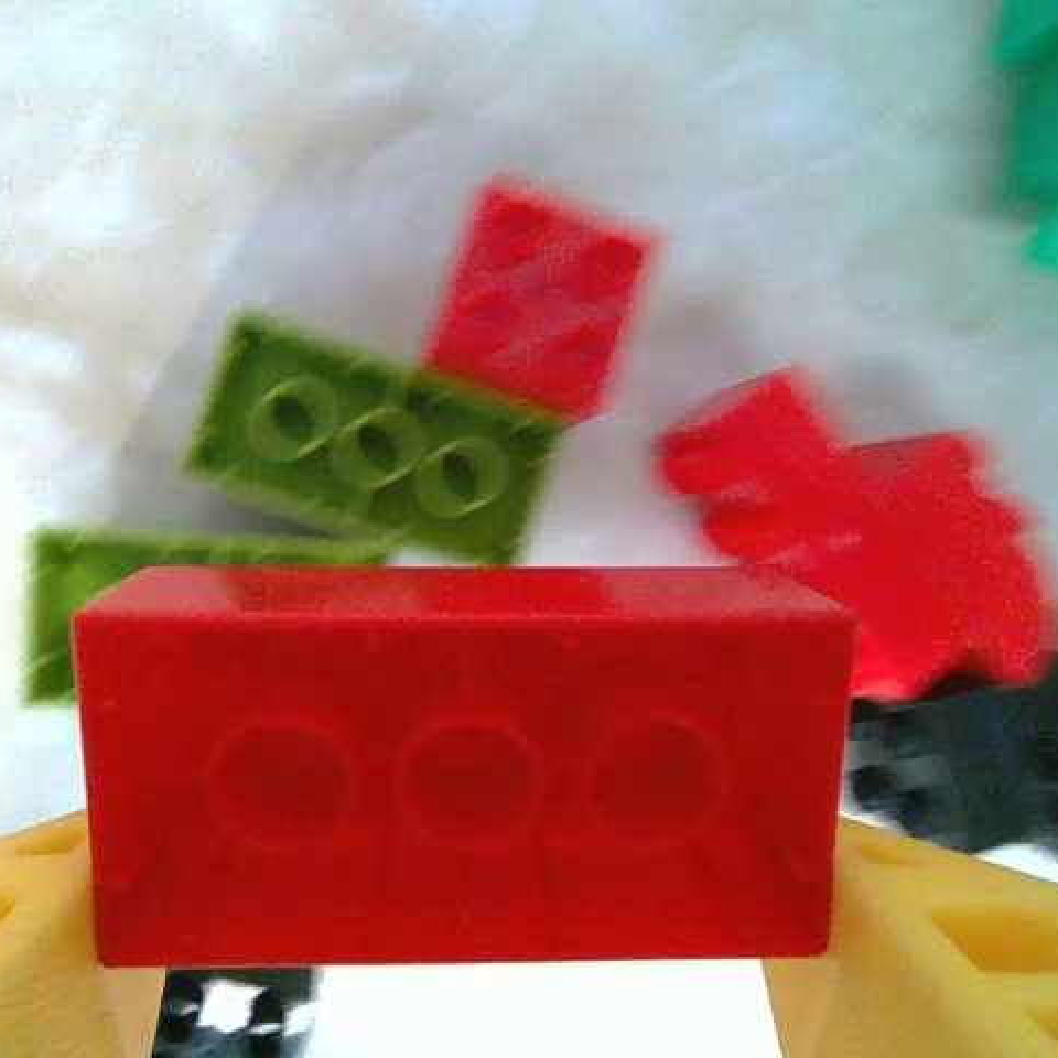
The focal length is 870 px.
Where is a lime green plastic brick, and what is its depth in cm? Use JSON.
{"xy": [329, 435], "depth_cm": 15.8}
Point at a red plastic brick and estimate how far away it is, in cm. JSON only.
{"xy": [353, 765], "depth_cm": 7.2}
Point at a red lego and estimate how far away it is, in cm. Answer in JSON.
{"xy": [887, 527], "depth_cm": 16.0}
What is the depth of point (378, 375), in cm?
16.0
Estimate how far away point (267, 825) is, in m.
0.07
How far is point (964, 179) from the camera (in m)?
0.19
